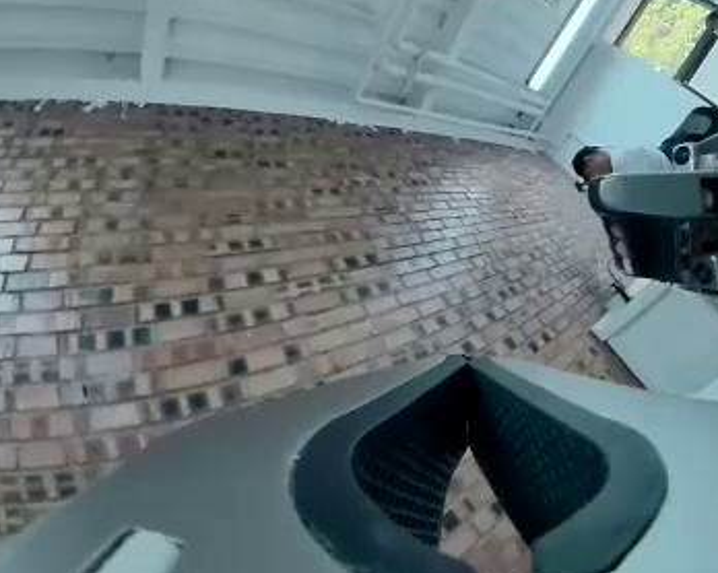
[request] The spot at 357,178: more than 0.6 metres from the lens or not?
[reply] yes
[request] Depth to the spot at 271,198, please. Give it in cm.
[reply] approximately 110.3 centimetres
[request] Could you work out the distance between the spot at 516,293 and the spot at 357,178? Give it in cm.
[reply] approximately 85.4 centimetres
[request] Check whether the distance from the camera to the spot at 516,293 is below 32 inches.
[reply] no
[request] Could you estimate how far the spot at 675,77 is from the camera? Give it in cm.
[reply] approximately 138.5 centimetres
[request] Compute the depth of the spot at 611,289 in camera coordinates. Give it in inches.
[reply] approximately 56.4 inches
